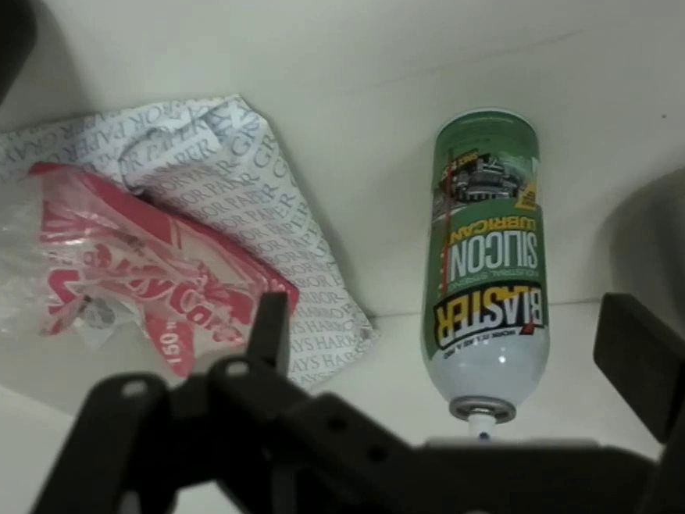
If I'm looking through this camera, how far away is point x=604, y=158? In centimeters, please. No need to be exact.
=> 37 centimetres
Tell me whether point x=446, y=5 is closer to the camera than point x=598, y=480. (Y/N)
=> N
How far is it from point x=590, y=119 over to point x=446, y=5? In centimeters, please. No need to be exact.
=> 12 centimetres
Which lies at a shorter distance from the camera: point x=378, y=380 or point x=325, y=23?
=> Point x=325, y=23
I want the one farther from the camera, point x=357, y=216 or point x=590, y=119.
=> Point x=357, y=216
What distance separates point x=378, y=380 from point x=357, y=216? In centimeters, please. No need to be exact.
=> 21 centimetres
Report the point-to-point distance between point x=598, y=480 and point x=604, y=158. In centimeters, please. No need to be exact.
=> 33 centimetres
